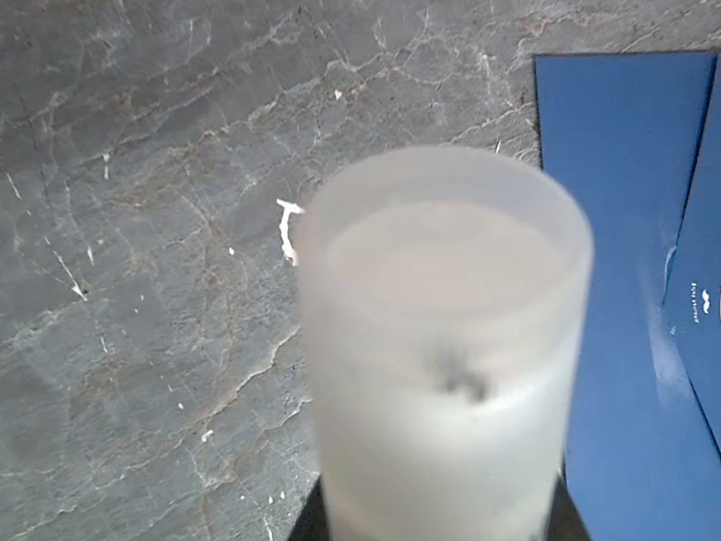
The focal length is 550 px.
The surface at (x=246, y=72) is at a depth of 21.6 cm.
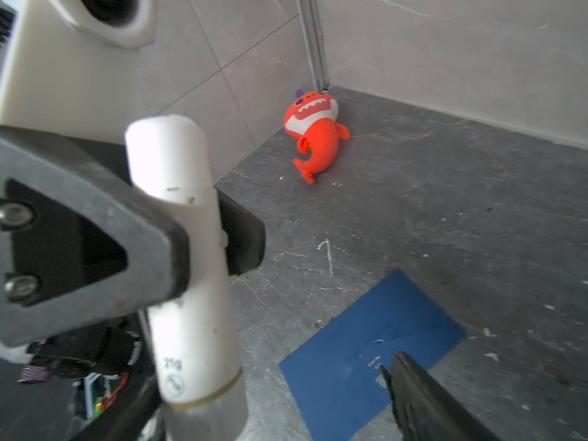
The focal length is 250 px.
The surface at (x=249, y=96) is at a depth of 68.4 cm.
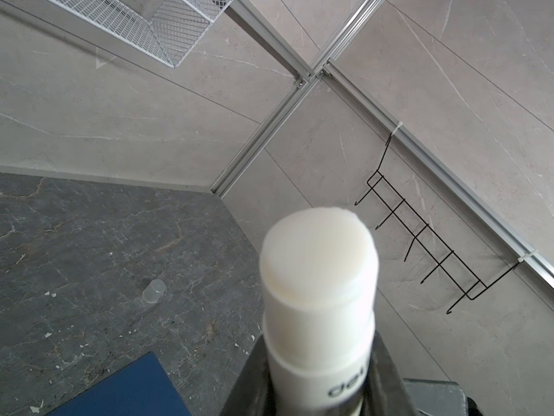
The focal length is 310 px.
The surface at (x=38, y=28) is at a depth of 43.9 cm.
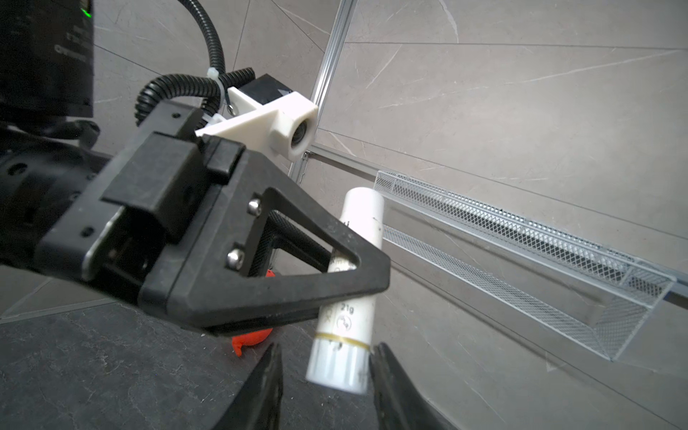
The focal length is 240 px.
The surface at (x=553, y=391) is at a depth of 45.1 cm.
